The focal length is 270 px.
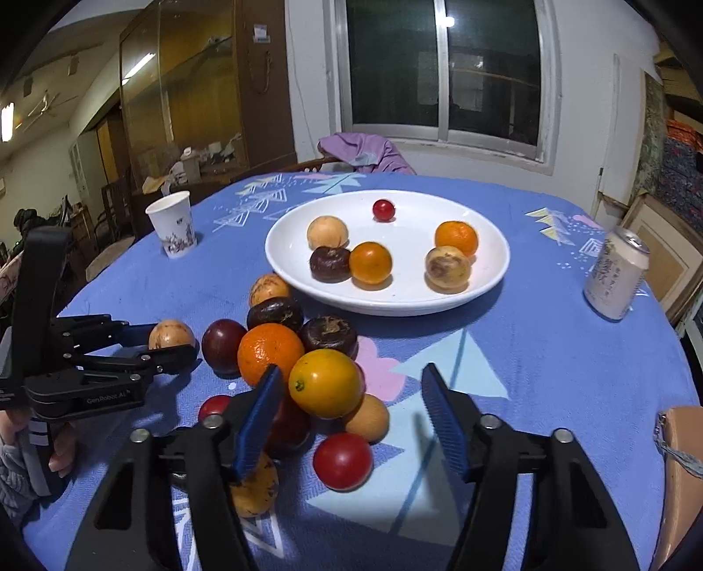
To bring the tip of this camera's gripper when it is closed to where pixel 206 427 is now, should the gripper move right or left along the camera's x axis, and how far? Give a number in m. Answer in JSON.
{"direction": "left", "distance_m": 0.046}

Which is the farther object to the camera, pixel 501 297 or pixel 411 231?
pixel 411 231

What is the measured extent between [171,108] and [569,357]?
2.189m

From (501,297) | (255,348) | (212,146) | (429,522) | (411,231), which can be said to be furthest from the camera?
(212,146)

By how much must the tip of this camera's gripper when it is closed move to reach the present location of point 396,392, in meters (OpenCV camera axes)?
(0.027, 0.025, 0.041)

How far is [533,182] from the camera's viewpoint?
102.6cm

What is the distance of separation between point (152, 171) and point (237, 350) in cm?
197.0

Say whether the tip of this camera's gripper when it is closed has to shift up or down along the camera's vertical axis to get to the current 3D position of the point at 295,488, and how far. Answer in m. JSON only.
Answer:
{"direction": "down", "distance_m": 0.070}

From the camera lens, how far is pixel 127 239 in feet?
4.431

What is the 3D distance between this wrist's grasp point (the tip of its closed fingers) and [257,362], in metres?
0.063

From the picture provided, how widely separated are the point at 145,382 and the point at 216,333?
64 millimetres

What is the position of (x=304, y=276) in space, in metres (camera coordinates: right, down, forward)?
(-0.047, -0.023, 0.257)

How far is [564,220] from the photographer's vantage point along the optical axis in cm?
36.5

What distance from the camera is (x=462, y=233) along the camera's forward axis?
0.247m

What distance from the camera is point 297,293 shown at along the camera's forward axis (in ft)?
0.828

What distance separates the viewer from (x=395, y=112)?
120.1 centimetres

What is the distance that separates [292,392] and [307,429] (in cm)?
2.6

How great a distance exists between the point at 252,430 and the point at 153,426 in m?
0.146

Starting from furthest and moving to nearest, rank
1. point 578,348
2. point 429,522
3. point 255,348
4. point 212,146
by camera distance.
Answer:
point 212,146 > point 578,348 > point 255,348 > point 429,522

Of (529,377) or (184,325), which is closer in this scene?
(529,377)

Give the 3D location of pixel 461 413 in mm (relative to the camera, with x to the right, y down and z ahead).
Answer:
(35, 37, 78)

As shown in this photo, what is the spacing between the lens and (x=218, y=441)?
0.215 feet

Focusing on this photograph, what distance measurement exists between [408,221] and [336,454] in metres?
0.306

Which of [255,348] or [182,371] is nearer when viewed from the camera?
[255,348]

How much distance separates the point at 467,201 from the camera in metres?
0.423

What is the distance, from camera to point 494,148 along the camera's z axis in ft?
3.607

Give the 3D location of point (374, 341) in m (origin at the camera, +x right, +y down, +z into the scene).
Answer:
(0.016, 0.032, 0.206)
